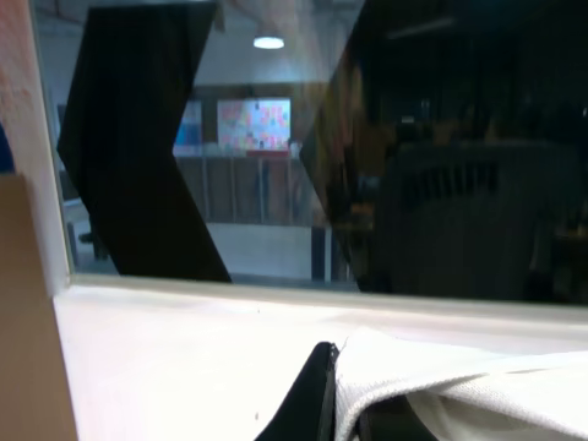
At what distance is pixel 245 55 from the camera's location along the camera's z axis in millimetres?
595

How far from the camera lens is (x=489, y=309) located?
0.560m

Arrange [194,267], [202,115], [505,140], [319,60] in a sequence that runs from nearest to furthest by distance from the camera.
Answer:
[505,140] → [319,60] → [202,115] → [194,267]

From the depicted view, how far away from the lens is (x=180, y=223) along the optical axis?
0.680 metres

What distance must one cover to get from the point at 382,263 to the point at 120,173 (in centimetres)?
45.4

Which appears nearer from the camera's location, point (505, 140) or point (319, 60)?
point (505, 140)

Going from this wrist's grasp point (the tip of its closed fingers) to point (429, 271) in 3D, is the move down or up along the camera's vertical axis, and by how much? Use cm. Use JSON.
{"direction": "down", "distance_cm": 4.4}

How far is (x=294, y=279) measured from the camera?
0.648 m

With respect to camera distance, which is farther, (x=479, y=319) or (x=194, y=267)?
(x=194, y=267)

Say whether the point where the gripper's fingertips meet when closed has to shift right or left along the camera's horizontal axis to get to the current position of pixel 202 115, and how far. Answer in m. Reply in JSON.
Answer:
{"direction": "left", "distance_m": 0.148}

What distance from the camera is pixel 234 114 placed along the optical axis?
0.617 meters

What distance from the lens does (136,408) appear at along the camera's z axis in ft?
2.419

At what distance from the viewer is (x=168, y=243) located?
0.694 metres

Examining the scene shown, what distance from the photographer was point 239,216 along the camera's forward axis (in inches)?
25.59

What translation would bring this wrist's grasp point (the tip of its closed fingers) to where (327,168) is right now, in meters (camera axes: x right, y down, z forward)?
(0.042, -0.112, 0.502)

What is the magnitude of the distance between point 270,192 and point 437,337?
0.334 m

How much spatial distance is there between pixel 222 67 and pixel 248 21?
0.076 metres

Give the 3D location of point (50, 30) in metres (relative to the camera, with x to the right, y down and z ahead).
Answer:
(-0.381, -0.301, 0.667)

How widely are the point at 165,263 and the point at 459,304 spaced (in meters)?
0.486

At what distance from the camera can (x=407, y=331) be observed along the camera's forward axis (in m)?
0.576

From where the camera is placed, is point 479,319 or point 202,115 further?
point 202,115

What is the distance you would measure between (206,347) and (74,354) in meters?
0.258

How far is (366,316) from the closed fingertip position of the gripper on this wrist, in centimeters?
51.8

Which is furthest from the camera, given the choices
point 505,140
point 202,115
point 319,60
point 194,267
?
point 194,267

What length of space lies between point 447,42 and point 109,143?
0.545 metres

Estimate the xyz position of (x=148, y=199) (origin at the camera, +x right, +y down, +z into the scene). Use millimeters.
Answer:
(-237, -35, 685)

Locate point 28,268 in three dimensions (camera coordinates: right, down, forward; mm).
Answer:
(-419, 77, 676)
